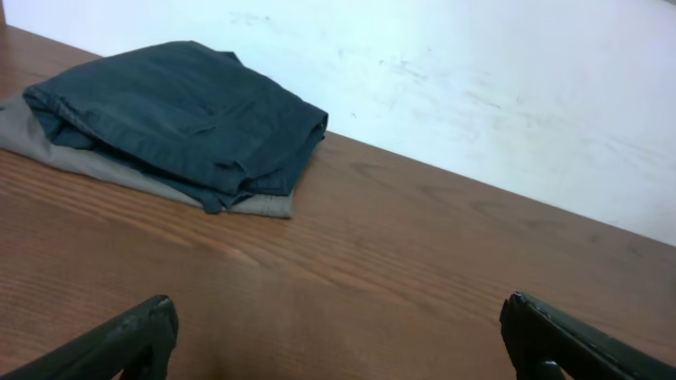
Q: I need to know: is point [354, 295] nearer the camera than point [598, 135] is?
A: Yes
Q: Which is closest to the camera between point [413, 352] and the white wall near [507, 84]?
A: Point [413, 352] is in front.
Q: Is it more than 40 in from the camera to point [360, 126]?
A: No
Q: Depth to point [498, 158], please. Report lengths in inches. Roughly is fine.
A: It's roughly 24 in from the lens.
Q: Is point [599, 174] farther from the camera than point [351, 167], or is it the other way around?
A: Point [599, 174] is deeper.
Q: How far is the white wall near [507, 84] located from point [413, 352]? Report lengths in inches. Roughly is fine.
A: 18 in or so.
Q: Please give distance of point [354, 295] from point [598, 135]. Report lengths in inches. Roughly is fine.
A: Roughly 21 in in a straight line.
